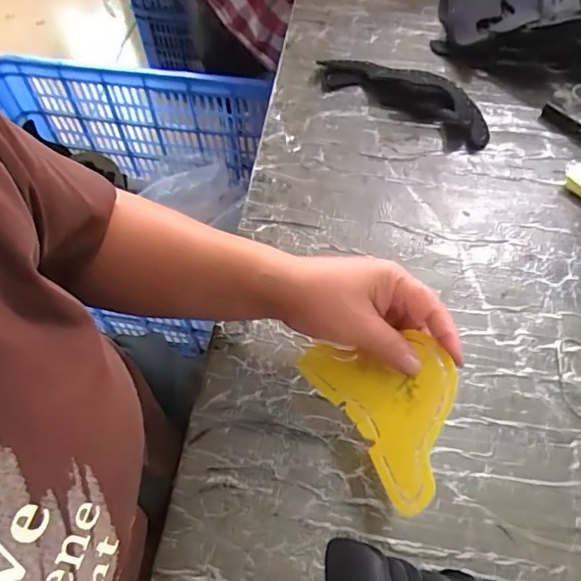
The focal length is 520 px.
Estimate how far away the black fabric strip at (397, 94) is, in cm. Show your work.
Endpoints: (316, 62), (490, 135)
True size ≈ 21.7 cm
Apparent size = √((490 - 316)² + (135 - 62)²) = 189 px
Depth = focal length × true size / apparent size = 520 × 21.7 / 189 = 59.7 cm
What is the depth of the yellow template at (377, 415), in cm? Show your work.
Endpoints: (313, 344), (426, 507)
True size ≈ 13.9 cm
Apparent size = √((426 - 313)² + (507 - 344)²) = 198 px
Depth = focal length × true size / apparent size = 520 × 13.9 / 198 = 36.5 cm
